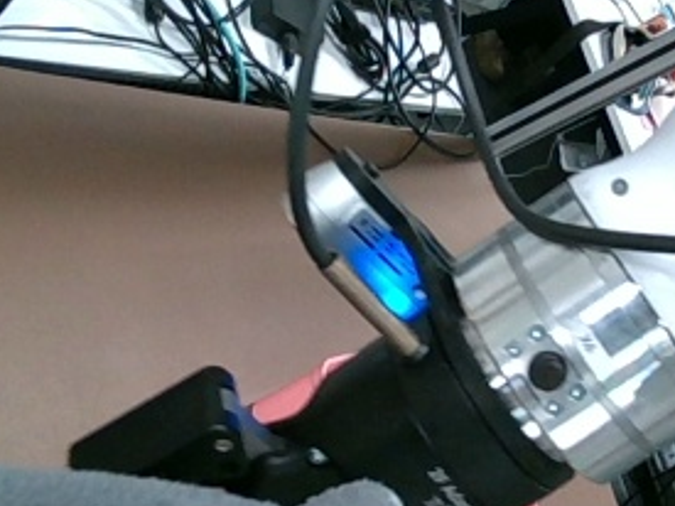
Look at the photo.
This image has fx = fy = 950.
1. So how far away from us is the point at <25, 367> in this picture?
73.7 cm
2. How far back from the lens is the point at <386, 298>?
28.5 cm
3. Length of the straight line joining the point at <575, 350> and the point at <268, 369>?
66.7 cm
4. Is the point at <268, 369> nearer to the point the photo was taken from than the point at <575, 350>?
no
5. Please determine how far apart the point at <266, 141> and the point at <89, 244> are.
28.6 cm
